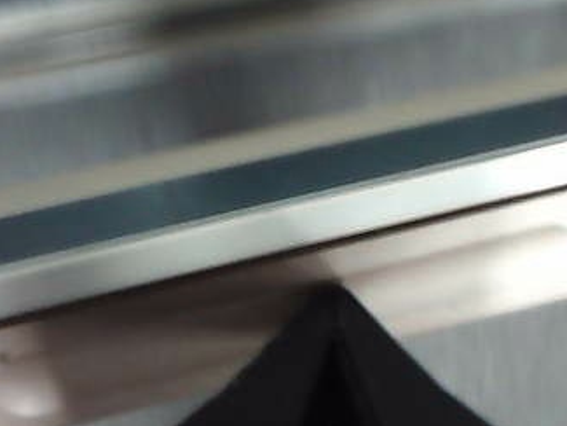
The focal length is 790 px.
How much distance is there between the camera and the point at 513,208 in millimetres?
139

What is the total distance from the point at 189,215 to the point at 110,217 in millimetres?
12

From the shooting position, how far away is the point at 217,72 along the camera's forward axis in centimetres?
24.8

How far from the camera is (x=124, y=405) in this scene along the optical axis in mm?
142

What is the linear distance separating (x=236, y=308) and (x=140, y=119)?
11.3cm

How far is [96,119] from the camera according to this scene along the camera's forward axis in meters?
0.24

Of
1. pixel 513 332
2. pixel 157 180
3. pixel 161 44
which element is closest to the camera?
pixel 157 180

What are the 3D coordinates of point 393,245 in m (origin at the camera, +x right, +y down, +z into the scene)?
(0.019, 0.006, 0.137)

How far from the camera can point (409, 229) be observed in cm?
13.6

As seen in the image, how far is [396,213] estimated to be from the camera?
0.393ft

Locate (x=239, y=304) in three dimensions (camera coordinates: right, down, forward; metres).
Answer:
(-0.007, 0.016, 0.137)

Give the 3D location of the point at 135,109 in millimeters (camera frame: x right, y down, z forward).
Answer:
(-44, -31, 239)

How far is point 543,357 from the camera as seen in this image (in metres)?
0.30

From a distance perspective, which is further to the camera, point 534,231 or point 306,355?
point 534,231

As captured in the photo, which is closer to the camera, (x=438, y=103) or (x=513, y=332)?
(x=438, y=103)

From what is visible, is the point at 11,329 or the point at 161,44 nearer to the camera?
the point at 11,329

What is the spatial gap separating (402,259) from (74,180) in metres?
0.06

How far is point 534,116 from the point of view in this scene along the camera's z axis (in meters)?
0.12

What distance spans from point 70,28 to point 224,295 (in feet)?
0.49

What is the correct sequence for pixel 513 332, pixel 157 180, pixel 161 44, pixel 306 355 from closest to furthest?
pixel 306 355
pixel 157 180
pixel 161 44
pixel 513 332

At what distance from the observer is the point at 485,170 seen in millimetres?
118

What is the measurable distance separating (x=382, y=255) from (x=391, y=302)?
10 mm

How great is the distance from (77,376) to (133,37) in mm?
145
